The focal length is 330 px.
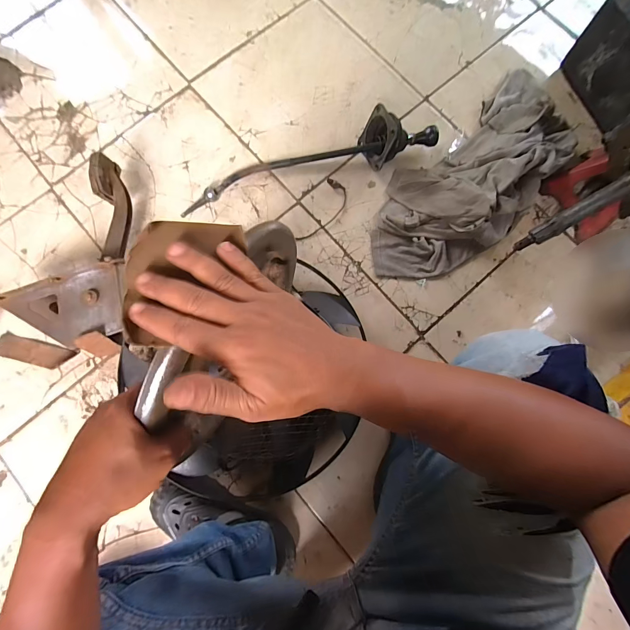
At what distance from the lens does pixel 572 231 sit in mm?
720

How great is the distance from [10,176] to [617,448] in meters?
1.10

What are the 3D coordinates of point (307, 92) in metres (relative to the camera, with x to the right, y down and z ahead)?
(-0.017, -0.520, 0.765)

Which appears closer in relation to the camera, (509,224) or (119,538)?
(119,538)

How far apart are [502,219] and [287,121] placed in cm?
53.1

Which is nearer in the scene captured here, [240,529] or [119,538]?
[240,529]

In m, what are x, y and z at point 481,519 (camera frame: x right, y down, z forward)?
(0.152, 0.187, 0.299)

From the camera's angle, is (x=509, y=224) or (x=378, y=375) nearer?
(x=378, y=375)

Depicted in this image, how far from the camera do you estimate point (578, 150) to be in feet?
2.48

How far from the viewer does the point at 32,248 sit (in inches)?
28.11

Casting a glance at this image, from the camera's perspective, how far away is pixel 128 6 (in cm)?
77.3

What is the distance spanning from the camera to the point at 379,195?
0.74 metres

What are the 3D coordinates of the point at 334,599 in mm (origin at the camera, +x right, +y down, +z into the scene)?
(21, 311, 358)

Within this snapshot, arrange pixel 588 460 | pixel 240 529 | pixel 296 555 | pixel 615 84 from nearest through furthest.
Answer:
pixel 588 460, pixel 240 529, pixel 296 555, pixel 615 84

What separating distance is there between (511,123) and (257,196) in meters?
0.58

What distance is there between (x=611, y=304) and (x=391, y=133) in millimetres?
631

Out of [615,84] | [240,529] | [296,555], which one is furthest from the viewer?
[615,84]

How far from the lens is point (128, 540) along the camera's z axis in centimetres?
61.7

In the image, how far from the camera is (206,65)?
0.76m

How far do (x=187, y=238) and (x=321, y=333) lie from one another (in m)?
0.13

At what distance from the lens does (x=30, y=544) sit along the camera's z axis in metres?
0.21

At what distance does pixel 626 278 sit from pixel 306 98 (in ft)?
2.66

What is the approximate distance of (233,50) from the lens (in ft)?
2.52
